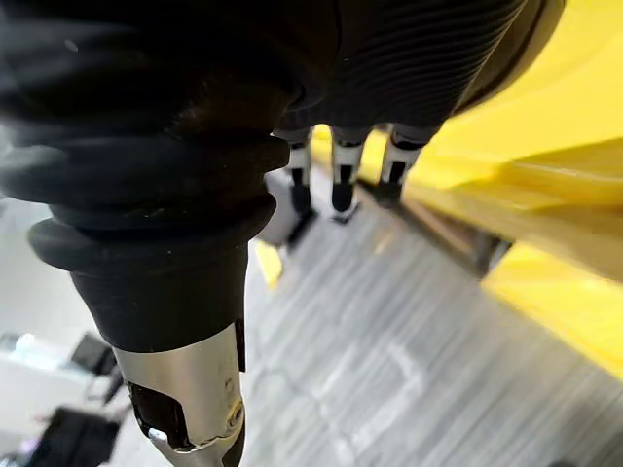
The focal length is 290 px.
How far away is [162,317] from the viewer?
0.200 feet

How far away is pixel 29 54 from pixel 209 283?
1.74 inches

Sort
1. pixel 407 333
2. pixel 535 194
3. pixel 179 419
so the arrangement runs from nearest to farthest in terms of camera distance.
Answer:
pixel 179 419 → pixel 535 194 → pixel 407 333

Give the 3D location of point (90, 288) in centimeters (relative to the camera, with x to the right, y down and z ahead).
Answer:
(-4.2, 0.8, 5.7)

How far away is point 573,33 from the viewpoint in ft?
0.423

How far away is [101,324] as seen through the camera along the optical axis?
0.204 ft

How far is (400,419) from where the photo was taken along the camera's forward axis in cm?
80.4

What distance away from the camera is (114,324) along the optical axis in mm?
61

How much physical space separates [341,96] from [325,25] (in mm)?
27

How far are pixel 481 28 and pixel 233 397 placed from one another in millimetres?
109

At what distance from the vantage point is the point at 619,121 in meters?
0.102

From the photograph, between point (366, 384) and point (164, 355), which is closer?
point (164, 355)

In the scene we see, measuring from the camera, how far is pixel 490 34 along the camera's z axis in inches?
2.58

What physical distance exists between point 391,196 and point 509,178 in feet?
0.180

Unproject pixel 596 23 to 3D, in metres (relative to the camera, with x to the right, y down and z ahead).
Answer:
(0.127, -0.096, 0.122)

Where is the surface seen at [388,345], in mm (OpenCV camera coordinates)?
(249, 297, 865)

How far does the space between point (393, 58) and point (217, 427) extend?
10.6 cm

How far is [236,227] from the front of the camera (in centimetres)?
5.8

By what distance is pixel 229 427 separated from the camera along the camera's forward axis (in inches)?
3.36

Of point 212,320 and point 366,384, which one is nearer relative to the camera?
point 212,320

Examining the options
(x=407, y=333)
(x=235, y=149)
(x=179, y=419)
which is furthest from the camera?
(x=407, y=333)

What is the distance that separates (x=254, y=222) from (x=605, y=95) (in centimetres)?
14.3

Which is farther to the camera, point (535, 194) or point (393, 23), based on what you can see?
point (535, 194)
